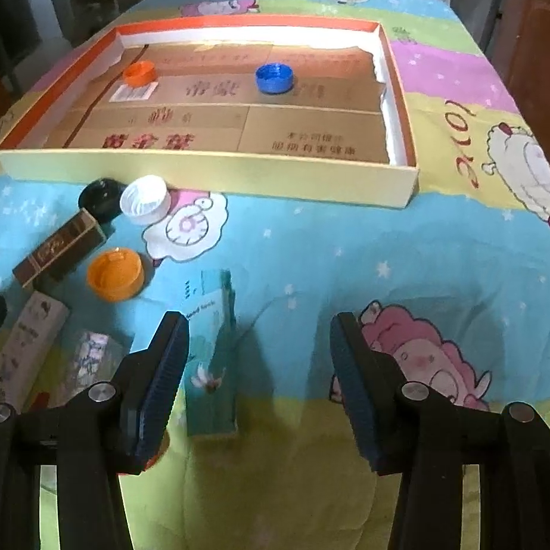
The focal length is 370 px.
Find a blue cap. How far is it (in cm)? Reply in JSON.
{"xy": [273, 79], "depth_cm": 27.4}
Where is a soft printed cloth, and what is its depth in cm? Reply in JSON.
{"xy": [469, 283], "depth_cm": 17.6}
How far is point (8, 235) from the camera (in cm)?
21.5
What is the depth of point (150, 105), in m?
0.290
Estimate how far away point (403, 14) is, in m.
0.439
